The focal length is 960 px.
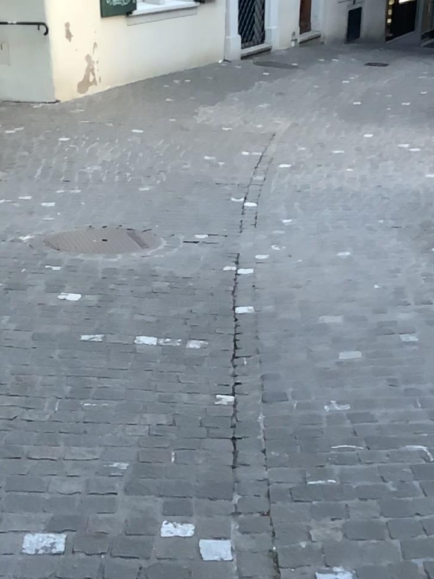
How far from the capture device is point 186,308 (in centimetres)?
455

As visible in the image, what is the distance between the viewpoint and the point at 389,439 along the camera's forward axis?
312 centimetres

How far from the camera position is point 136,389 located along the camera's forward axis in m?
3.53

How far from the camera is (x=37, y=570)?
2328 mm

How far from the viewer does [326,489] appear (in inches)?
110

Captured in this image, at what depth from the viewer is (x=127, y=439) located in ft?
10.2

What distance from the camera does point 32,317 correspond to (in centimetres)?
431

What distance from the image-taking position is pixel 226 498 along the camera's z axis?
2.74 meters

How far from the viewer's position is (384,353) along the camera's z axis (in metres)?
3.93

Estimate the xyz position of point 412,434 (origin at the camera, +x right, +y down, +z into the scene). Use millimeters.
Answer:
(647, 483, 3150)
